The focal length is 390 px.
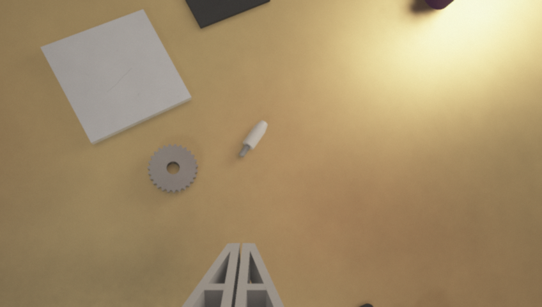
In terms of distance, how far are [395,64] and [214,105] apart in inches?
7.29

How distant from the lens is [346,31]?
37.6 centimetres

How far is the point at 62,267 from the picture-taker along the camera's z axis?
28.4 centimetres

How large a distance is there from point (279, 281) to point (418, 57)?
0.843ft

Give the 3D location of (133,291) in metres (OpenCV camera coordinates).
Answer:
(-0.104, 0.104, 0.292)

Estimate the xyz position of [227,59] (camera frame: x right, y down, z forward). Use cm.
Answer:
(-3.8, -8.3, 34.3)

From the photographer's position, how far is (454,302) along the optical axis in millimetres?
351

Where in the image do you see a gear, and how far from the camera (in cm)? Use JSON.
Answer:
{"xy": [168, 159], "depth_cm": 30.4}

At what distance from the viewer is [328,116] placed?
0.355 m

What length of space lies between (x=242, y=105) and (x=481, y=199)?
0.816 ft

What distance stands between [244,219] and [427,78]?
0.230m

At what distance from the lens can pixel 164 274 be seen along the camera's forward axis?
29.9cm

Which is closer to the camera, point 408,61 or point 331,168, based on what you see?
point 331,168

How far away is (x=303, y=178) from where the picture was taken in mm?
339

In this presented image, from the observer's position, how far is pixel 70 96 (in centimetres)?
30.0

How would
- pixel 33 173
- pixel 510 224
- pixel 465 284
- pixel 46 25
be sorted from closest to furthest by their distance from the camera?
pixel 33 173 < pixel 46 25 < pixel 465 284 < pixel 510 224

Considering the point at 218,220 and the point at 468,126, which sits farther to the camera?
the point at 468,126

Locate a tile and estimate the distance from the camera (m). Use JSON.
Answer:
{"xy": [116, 75], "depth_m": 0.311}

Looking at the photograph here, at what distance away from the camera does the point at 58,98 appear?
1.000 feet

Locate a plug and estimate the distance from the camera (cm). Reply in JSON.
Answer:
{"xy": [253, 137], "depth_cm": 32.4}
